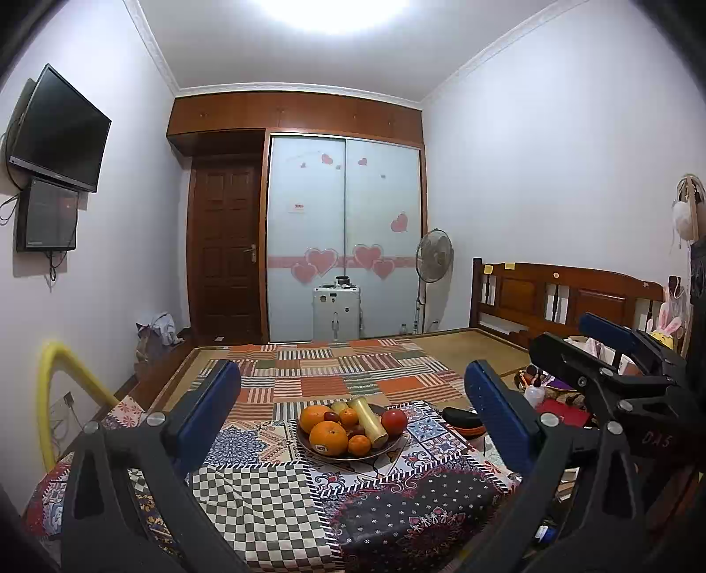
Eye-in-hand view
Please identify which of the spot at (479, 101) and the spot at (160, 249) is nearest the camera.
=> The spot at (479, 101)
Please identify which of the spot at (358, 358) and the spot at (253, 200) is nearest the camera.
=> The spot at (358, 358)
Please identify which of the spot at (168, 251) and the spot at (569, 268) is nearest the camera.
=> The spot at (569, 268)
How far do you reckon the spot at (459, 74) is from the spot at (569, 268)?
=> Roughly 6.1 ft
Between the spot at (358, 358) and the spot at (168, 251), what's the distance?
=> Roughly 7.2 ft
